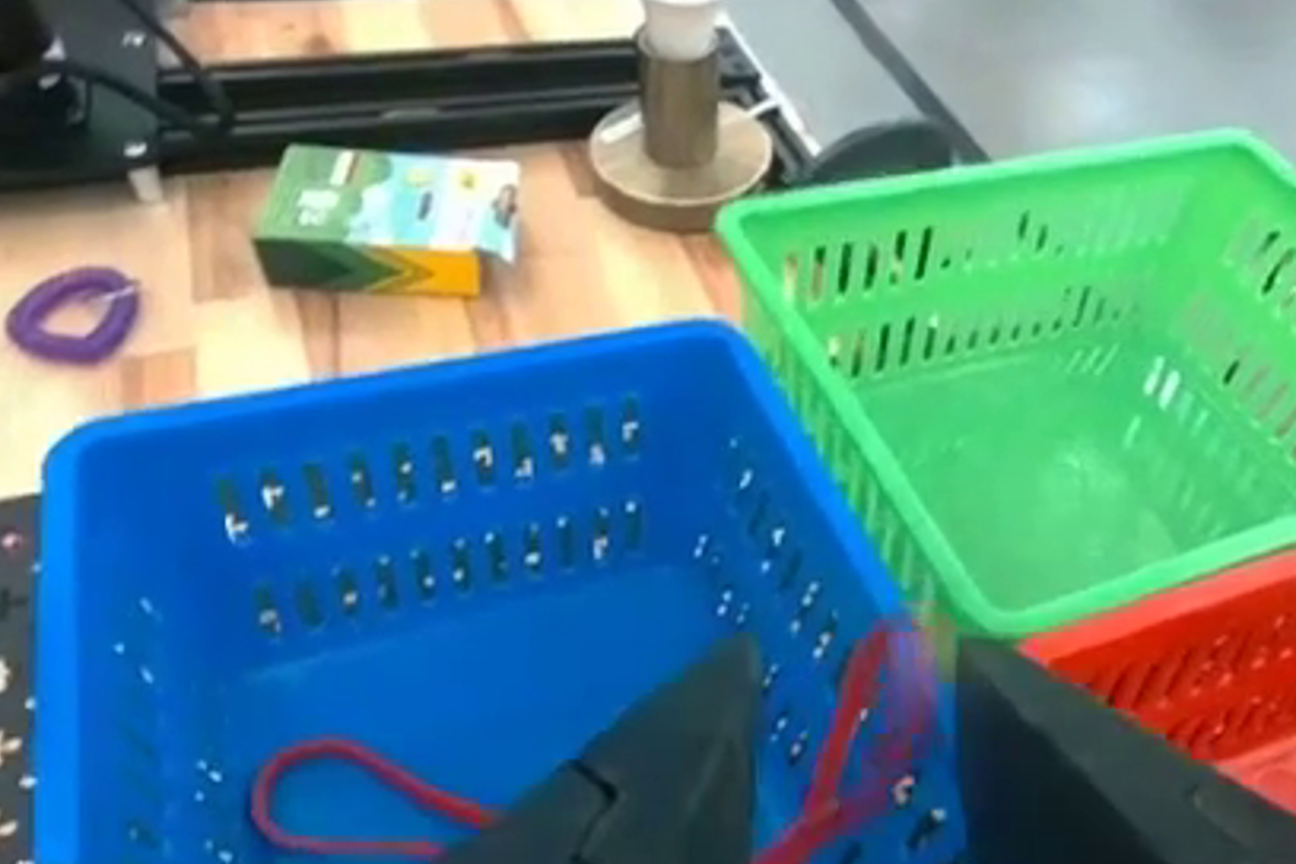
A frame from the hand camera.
Longest visible extent of the small green printed cardboard box at <385, 223>, in millimetres?
113 mm

Which is closer: the blue basket at <408, 560>, the green basket at <1126, 376>?
the blue basket

What's the range from the camera to the small green printed cardboard box at <385, 223>, in millimetres?
462 mm

